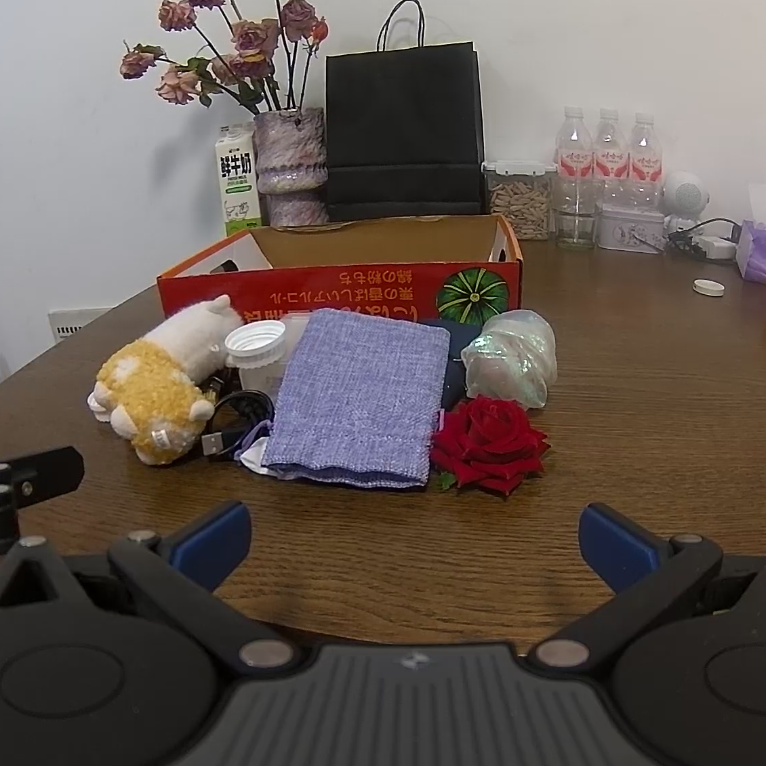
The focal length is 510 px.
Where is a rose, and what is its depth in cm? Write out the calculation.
Location: (485, 442)
Edge pixels: (435, 433), (541, 454)
Span in the image = sqrt((541 - 435)^2 + (454 - 433)^2) = 108 px
Physical span: about 5.7 cm
Depth = focal length * physical span / span in the image = 510 * 5.7 / 108 = 26.9 cm
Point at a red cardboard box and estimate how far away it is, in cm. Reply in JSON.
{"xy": [455, 268], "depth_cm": 39.2}
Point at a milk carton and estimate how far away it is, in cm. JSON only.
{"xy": [240, 201], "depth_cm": 84.6}
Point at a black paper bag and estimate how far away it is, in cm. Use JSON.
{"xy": [402, 112], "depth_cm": 71.5}
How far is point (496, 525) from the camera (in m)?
0.235
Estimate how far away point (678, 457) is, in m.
0.270
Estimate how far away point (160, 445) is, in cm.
26.6
